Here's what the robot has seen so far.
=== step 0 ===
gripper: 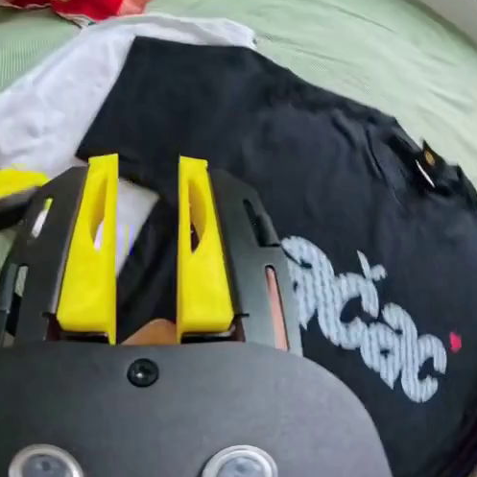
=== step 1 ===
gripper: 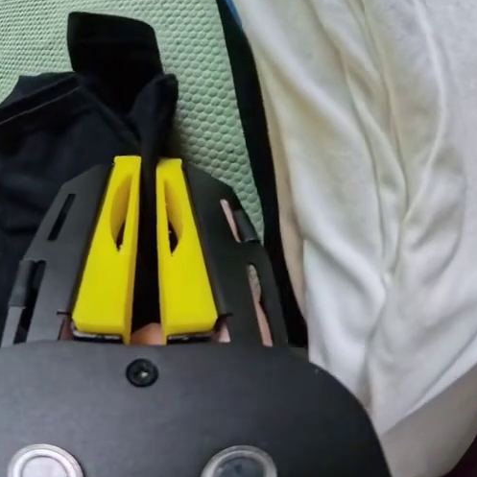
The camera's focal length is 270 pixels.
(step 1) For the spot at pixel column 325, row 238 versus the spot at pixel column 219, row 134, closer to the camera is the spot at pixel column 325, row 238.
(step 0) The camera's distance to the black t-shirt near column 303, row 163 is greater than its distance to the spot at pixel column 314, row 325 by 4.1 cm.
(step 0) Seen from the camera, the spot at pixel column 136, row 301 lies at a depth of 22.5 cm.
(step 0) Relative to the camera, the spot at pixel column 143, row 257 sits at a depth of 23.4 cm.
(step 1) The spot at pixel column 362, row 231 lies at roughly 9.0 cm from the camera.
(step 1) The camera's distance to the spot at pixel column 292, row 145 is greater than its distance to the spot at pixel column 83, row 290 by 2.8 cm.
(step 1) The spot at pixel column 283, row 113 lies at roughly 8.8 cm from the camera.
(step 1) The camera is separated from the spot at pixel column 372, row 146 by 7.9 cm.
